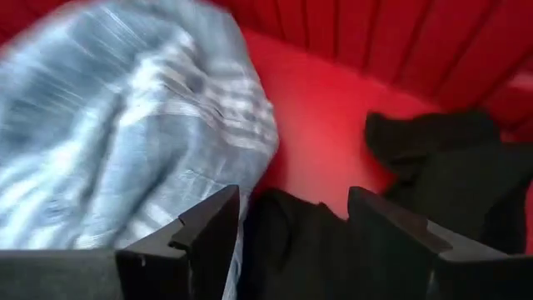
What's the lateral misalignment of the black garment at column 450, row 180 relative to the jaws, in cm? right: 11.6 centimetres
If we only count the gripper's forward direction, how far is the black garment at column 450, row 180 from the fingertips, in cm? 7.2 centimetres
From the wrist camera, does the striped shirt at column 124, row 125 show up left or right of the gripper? left
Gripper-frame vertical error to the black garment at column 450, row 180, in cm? down: 2.9 centimetres
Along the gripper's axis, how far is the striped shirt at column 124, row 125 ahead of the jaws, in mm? 82 millimetres
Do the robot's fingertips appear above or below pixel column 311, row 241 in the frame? above
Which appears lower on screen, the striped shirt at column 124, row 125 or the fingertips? the fingertips
